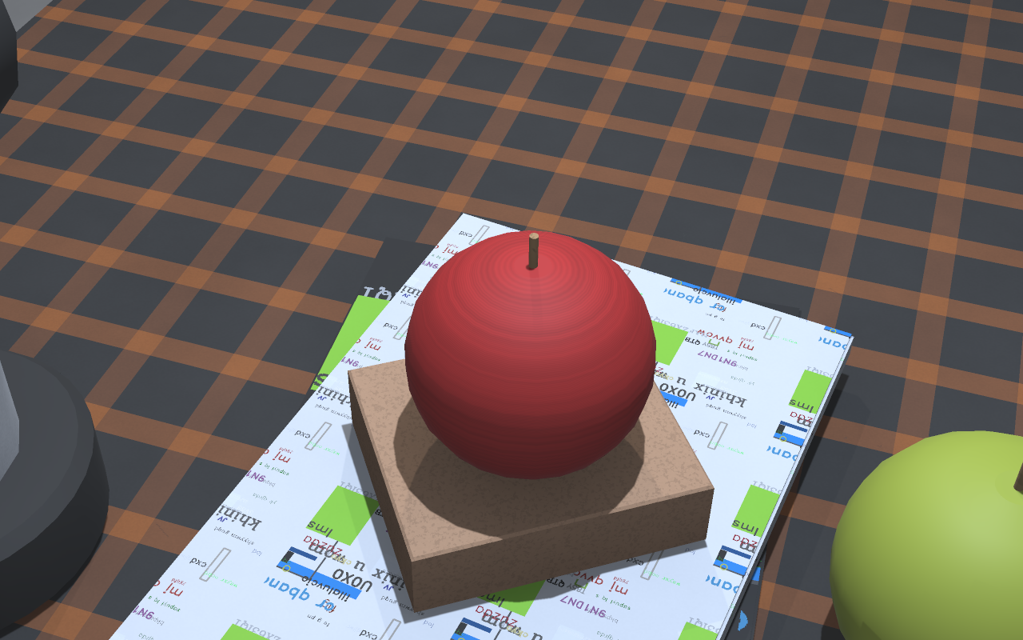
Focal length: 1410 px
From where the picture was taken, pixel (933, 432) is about 49 cm away.
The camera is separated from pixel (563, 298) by 37 cm.
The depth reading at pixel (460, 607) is 40 cm.
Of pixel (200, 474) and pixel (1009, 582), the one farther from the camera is pixel (200, 474).
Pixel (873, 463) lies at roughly 48 cm from the camera.
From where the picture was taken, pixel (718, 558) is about 42 cm away.
